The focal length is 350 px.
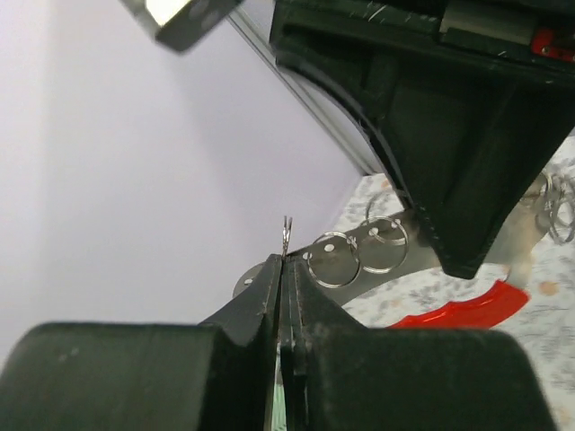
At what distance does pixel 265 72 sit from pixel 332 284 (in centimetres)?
78.9

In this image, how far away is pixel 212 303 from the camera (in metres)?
0.75

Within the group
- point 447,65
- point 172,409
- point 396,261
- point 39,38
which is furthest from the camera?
point 39,38

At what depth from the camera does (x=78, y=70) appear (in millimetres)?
632

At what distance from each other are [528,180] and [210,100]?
0.73 m

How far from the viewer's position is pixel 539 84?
0.11 m

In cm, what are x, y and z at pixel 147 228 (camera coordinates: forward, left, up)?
(68.9, 28.0, -1.6)

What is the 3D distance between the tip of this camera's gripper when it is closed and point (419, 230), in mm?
60

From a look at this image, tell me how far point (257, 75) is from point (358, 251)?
773mm

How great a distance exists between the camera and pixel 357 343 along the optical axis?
3.2 cm

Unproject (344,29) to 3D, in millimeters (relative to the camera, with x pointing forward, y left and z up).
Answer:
(101, -16, 56)

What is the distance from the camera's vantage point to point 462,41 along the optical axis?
10.0cm

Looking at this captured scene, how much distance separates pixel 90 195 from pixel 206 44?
405 millimetres

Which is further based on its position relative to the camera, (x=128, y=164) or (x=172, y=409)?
(x=128, y=164)

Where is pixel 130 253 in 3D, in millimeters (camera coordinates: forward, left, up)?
(672, 307, -65)

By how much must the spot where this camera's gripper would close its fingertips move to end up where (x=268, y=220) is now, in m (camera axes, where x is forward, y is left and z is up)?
(0.681, 0.047, 0.018)

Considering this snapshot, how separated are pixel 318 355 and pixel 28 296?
28.37 inches

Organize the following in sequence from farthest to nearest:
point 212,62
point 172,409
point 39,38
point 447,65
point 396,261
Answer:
point 212,62 → point 39,38 → point 396,261 → point 447,65 → point 172,409

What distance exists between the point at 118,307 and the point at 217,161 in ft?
1.17

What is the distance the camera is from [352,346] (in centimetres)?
3.2

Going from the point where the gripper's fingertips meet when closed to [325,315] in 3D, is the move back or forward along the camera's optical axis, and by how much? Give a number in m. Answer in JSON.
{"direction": "back", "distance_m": 0.066}

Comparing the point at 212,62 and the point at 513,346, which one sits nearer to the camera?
the point at 513,346

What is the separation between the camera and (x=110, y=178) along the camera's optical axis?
65.6cm

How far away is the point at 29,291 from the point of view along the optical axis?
58.7 centimetres

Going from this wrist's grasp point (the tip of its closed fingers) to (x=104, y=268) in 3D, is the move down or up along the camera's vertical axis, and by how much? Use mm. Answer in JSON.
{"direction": "down", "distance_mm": 72}

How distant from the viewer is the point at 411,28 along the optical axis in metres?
0.10
